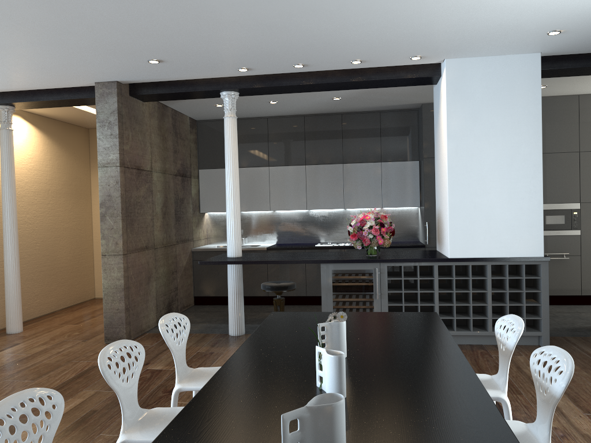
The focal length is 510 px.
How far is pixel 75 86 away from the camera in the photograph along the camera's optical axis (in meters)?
5.98

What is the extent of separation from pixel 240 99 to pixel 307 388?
17.7 ft

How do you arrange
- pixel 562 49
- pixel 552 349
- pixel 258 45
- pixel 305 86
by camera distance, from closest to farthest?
pixel 552 349, pixel 258 45, pixel 562 49, pixel 305 86

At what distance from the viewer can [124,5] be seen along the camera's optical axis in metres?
3.69

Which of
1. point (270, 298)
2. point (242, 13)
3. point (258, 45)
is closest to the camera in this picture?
point (242, 13)

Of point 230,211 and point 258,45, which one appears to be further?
point 230,211

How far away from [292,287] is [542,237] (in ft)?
8.55

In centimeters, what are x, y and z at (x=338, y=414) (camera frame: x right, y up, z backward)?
(13, -60, -158)

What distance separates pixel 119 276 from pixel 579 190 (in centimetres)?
629

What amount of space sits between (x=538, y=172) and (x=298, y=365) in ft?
12.6

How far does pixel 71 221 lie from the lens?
27.5 feet

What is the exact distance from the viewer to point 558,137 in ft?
23.8

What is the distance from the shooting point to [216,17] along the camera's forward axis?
396 cm

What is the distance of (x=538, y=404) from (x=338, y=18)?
10.1ft

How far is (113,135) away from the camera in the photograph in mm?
5812

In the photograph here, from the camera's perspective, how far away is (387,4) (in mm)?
3803

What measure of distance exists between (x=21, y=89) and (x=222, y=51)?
9.39 ft

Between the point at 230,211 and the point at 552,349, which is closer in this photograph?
the point at 552,349

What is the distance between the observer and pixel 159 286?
22.3ft

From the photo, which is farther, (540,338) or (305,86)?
(305,86)

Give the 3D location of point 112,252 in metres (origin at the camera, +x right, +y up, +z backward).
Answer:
(-2.09, -0.35, -5.86)

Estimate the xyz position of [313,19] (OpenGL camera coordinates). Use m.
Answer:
(0.14, 1.61, -4.06)

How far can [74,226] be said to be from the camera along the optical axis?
27.8ft
